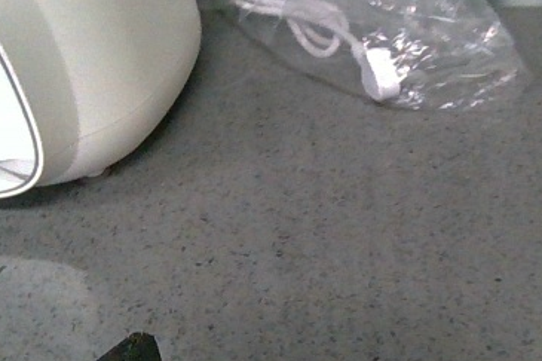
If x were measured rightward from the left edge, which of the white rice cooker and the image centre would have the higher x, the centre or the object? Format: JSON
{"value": "the centre"}

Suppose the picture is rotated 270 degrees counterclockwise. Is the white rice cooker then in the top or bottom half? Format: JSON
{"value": "top"}

